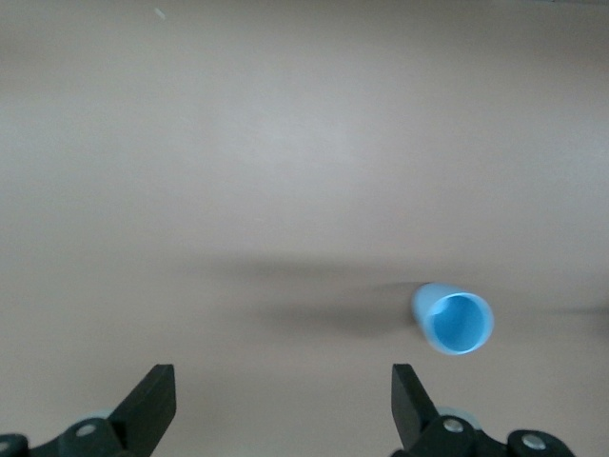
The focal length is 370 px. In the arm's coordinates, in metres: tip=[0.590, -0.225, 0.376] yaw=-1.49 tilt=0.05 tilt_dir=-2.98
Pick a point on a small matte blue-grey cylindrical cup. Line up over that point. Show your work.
Small matte blue-grey cylindrical cup: pixel (455, 321)
Spot straight below the gripper: (299, 240)
Gap right in the image: about 0.216 m
Gap up in the image: about -0.114 m
Image right, in the arm's axes = (cos(yaw), sin(yaw)) = (cos(-1.49), sin(-1.49)) = (0.081, -0.997)
Image up, in the arm's axes = (-sin(yaw), cos(yaw)) = (0.997, 0.081)
Move = gap right * image right + gap up * image up = 0.216 * (0.081, -0.997) + (-0.114) * (0.997, 0.081) = (-0.096, -0.225) m
Target = tip + move = (0.590, -0.225) + (-0.096, -0.225) = (0.494, -0.450) m
Length of the move = sqrt((-0.096)^2 + (-0.225)^2) = 0.245 m
Lined up already (within 0.02 m)? 0.245 >= 0.02, so no
